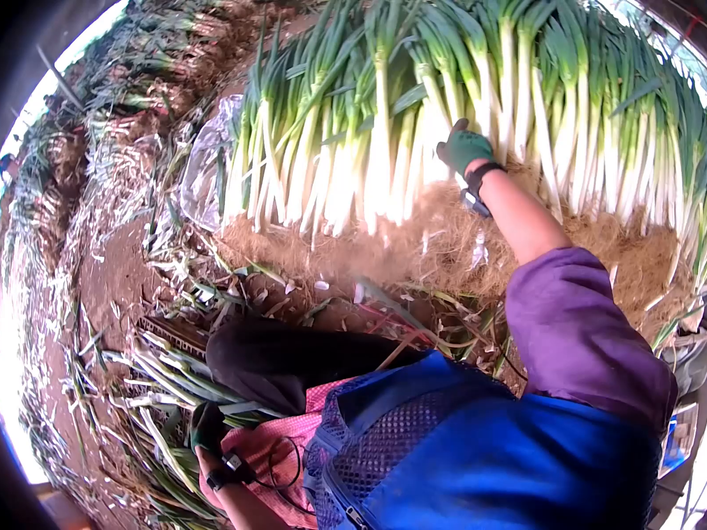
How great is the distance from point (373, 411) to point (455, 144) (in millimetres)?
454

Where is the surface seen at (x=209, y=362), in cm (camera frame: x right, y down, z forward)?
(-27.6, 17.8, 43.9)

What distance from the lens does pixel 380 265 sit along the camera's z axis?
0.828 meters

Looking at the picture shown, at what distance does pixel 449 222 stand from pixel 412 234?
0.112 metres

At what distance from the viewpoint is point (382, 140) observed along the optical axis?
0.640 metres

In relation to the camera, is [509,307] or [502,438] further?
[509,307]

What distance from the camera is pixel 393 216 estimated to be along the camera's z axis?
64.5 cm

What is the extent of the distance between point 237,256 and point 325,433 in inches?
29.32

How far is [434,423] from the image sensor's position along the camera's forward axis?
8.63 inches

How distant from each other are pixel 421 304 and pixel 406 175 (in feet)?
1.514

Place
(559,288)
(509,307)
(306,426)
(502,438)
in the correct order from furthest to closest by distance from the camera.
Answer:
(306,426) > (509,307) > (559,288) > (502,438)

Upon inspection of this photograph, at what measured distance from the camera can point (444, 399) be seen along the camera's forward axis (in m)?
0.248

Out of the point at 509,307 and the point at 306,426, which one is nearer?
the point at 509,307

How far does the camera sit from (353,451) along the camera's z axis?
0.237 meters

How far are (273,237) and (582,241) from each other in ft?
2.824

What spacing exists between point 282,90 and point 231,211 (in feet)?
1.435

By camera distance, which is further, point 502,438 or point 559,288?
point 559,288

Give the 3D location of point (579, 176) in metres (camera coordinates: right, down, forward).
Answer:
(0.504, -0.210, 0.435)

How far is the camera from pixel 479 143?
1.390 ft

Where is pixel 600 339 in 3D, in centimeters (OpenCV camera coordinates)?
(17.8, 5.5, 13.1)

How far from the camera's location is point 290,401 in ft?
1.383

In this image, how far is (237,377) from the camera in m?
0.416

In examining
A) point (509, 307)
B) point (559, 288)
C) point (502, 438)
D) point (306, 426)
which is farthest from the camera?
point (306, 426)
